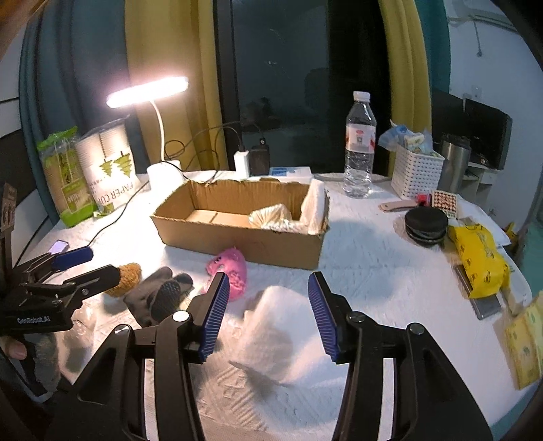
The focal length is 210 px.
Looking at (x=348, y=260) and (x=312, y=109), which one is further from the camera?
(x=312, y=109)

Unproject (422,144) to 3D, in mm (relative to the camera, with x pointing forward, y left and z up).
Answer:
(335, -330, 166)

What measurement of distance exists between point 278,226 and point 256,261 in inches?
2.25

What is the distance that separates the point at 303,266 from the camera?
0.27 metres

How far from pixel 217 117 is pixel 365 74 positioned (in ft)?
2.37

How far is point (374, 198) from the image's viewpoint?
414mm

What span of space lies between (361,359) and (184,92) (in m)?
0.72

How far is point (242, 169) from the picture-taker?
46.3 cm

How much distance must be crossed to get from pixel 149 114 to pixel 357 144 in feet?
1.94

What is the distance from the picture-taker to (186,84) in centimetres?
29.8

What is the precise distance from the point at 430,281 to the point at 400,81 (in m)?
0.88

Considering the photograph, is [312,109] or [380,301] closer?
[380,301]

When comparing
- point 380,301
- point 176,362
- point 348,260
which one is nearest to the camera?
point 176,362

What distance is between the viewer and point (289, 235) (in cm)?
23.5

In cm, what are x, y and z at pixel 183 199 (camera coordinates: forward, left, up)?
(37.3, 16.1, 4.2)

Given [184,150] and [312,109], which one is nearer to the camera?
[184,150]

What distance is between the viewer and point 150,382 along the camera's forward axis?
0.14m

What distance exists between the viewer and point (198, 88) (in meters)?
0.54

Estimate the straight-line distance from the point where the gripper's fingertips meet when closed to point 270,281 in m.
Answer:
0.14

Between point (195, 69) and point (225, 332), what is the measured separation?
2.229ft

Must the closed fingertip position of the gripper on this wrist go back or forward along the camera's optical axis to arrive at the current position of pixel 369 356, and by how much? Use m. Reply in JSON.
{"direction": "back", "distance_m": 0.077}

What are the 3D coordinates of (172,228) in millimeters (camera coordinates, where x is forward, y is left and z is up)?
(286, 140, -10)

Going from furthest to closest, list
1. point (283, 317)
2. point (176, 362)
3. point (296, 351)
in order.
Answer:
point (283, 317) → point (296, 351) → point (176, 362)

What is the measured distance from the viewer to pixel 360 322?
0.07m

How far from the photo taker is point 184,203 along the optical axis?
1.237 feet

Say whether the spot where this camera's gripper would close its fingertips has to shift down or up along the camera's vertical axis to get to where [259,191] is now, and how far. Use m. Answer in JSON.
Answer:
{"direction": "up", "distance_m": 0.089}

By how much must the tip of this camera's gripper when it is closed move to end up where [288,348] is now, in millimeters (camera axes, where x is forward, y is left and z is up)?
(39, -17, -81)
